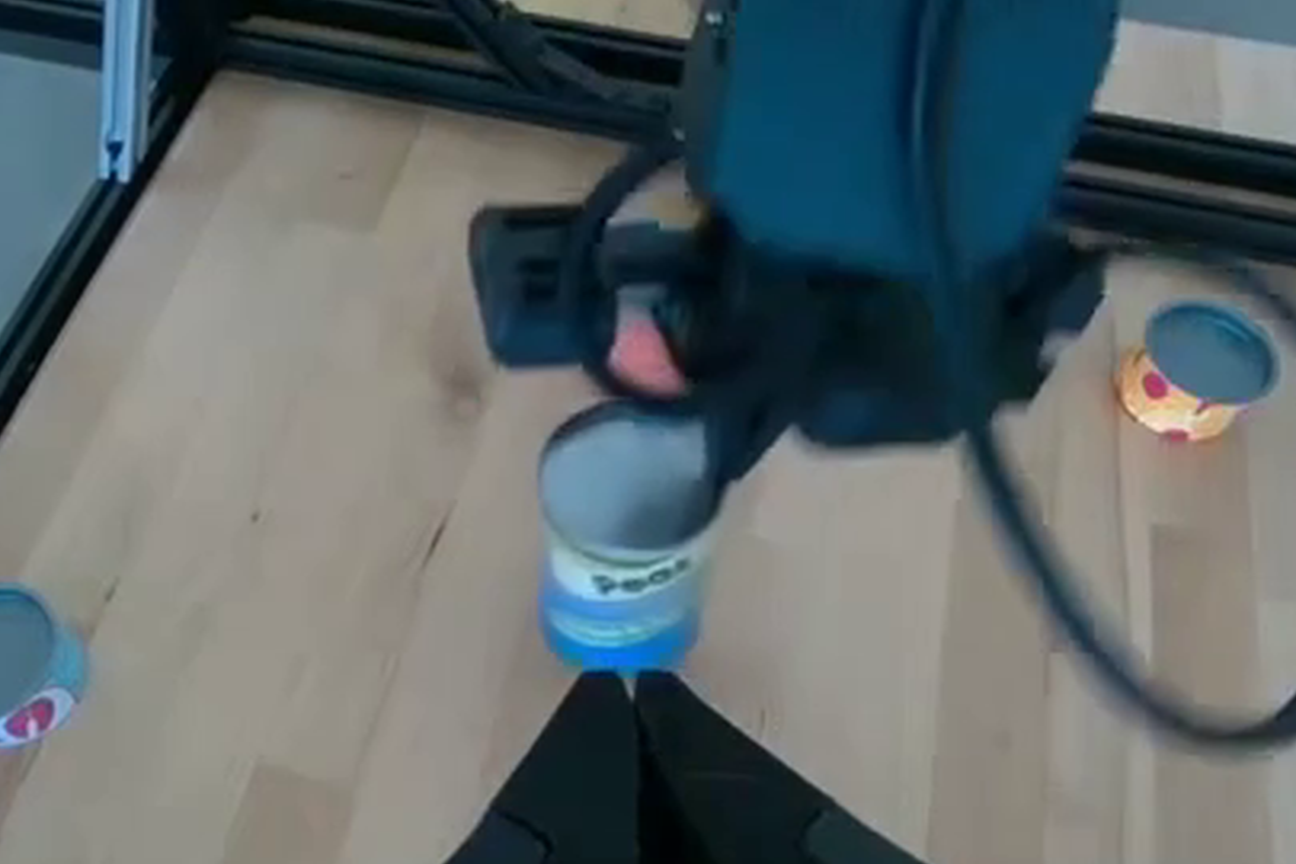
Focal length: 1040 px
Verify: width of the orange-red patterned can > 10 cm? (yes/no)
No.

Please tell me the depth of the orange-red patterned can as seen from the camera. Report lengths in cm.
Roughly 50.6 cm.

